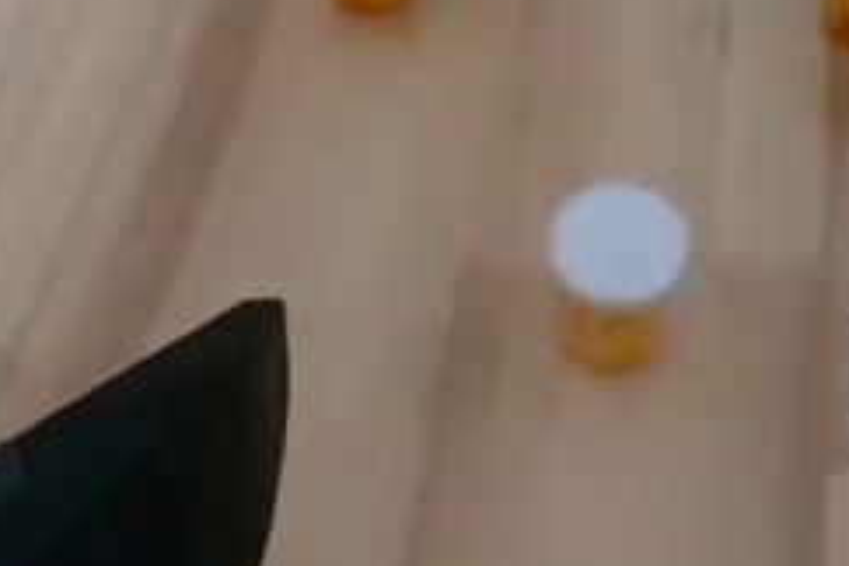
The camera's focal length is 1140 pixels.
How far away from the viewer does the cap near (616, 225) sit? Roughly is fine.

The cap near (616, 225) appears at a camera distance of 37 centimeters.

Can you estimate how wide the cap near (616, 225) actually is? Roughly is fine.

The real width of the cap near (616, 225) is roughly 4 centimeters.

